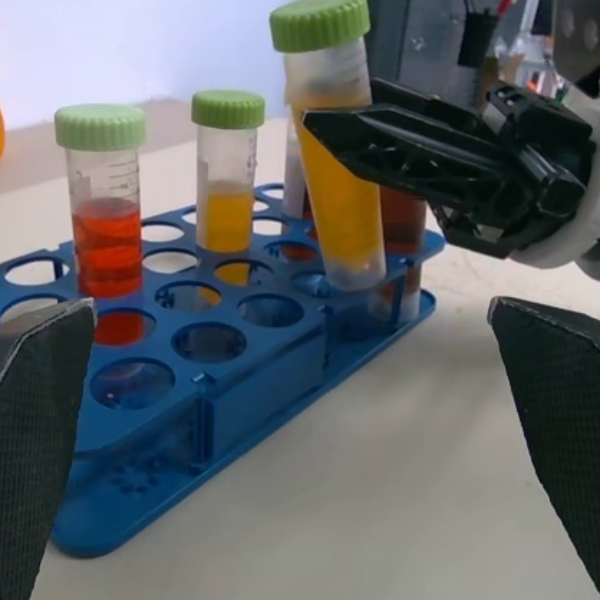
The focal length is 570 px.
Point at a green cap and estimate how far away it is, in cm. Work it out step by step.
Location: (322, 22)
Edge pixels: (272, 33), (367, 11)
Size in pixels = sqrt((367 - 272)**2 + (33 - 11)**2) = 98 px
True size ~ 3.3 cm
Depth = focal length * true size / size in pixels = 570 * 3.3 / 98 = 19.2 cm
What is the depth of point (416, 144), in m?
0.195
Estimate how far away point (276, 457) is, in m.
0.223
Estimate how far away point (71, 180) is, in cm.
22.3
